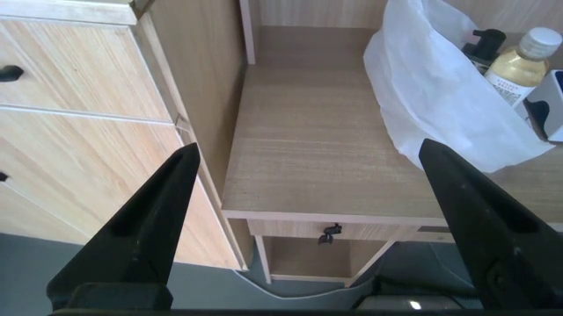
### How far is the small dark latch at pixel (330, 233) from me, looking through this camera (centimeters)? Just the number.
46.8

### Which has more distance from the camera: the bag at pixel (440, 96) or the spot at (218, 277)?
spot at (218, 277)

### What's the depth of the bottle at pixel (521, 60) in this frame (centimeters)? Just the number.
38.8

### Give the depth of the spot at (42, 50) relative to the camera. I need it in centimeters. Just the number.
29.2

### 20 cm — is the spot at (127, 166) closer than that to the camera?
no

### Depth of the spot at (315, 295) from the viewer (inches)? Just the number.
40.7

